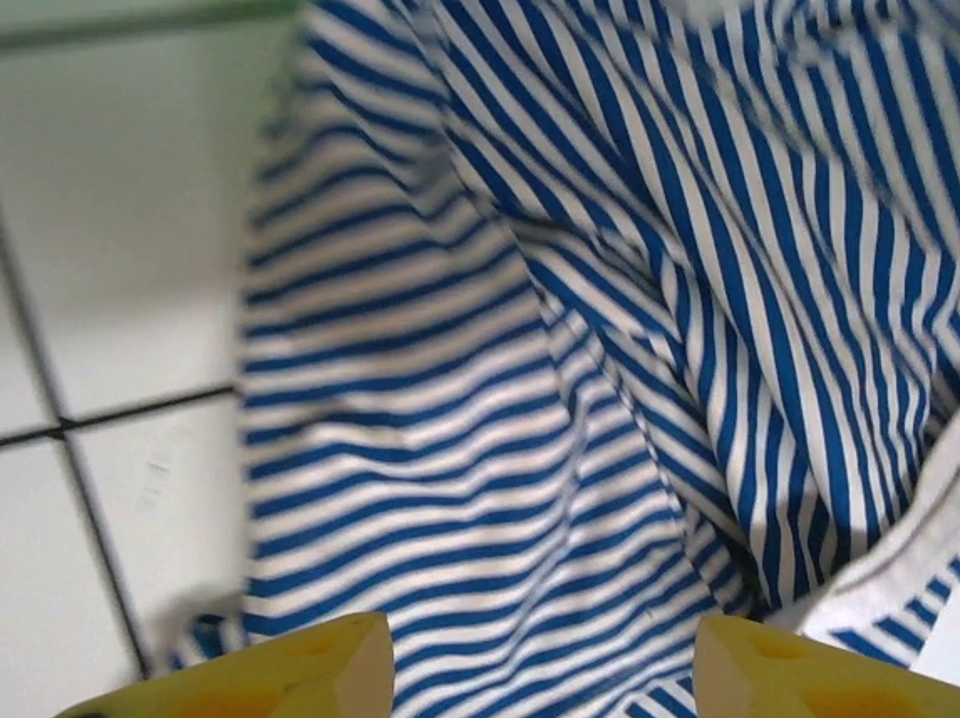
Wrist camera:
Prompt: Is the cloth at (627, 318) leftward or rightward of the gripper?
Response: Right

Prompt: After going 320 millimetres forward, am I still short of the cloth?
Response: No

